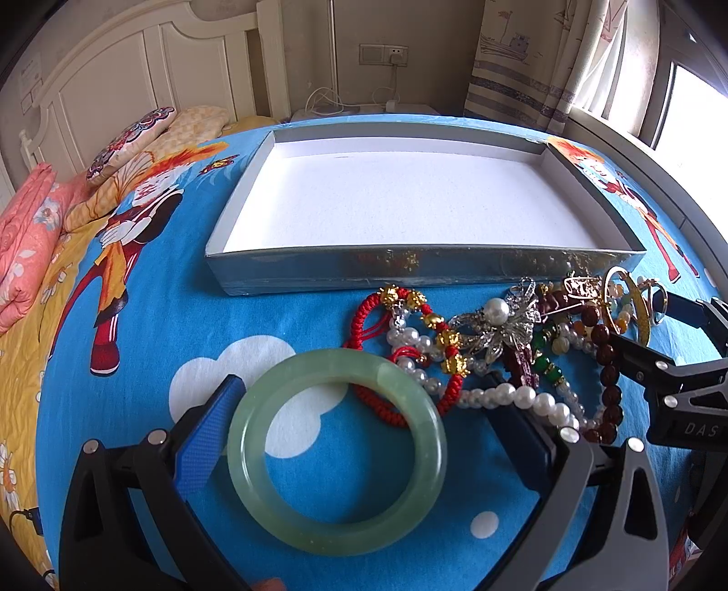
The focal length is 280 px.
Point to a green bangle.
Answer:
(337, 450)

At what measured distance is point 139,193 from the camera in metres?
0.233

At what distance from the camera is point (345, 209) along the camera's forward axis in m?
0.183

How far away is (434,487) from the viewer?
7.7cm

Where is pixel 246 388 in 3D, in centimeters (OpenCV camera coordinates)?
(-5.2, 4.0, 11.4)

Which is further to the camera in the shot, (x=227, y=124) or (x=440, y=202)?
(x=227, y=124)

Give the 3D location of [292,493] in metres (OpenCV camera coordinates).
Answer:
(-0.028, 0.076, 0.088)

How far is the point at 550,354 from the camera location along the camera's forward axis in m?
0.119

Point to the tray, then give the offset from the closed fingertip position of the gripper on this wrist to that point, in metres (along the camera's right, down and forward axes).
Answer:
(319, 268), offset (-0.020, -0.049, -0.002)

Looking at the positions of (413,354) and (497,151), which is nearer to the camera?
(413,354)

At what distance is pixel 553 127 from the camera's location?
0.457 meters

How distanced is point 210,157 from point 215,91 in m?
0.802

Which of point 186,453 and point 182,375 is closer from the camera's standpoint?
point 186,453

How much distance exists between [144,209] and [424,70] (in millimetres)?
1040

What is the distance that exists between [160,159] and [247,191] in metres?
0.279

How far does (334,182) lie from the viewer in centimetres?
20.5

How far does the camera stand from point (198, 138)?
61.4 centimetres

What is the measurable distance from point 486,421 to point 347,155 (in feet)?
0.769

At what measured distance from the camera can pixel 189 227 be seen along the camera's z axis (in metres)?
0.183
